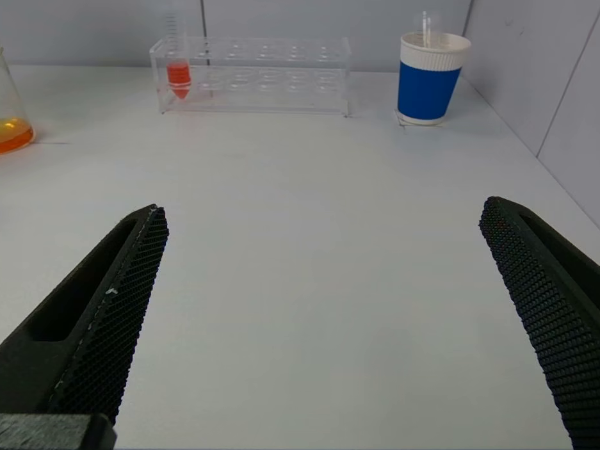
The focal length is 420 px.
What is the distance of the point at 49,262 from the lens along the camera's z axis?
0.300 metres

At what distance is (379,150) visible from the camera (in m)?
0.450

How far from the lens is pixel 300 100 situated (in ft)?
1.725

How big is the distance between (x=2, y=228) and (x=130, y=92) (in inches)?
11.98

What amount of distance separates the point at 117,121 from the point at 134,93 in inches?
3.67

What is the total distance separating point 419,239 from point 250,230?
0.442ft

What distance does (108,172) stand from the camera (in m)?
0.402

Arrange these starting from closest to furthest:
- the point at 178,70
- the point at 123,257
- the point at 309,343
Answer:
the point at 123,257 < the point at 309,343 < the point at 178,70

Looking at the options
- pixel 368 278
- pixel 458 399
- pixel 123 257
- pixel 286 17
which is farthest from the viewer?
pixel 286 17

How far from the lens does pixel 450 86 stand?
0.475m

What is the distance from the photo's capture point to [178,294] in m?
0.280

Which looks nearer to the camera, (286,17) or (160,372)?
(160,372)

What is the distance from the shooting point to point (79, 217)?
34.5 centimetres

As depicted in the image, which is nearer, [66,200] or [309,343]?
[309,343]

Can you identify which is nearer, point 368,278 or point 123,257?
point 123,257

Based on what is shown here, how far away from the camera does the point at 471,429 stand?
0.212 meters

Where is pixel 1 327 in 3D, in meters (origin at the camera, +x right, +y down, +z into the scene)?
(-0.186, 0.064, 0.253)

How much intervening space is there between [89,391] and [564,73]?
0.474 meters

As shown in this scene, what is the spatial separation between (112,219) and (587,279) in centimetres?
33.3

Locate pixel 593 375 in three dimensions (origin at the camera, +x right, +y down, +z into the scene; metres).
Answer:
(0.055, 0.028, 0.078)

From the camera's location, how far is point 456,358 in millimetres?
246

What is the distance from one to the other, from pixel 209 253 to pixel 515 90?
0.411 metres

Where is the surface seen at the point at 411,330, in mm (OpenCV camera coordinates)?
(70, 66, 262)
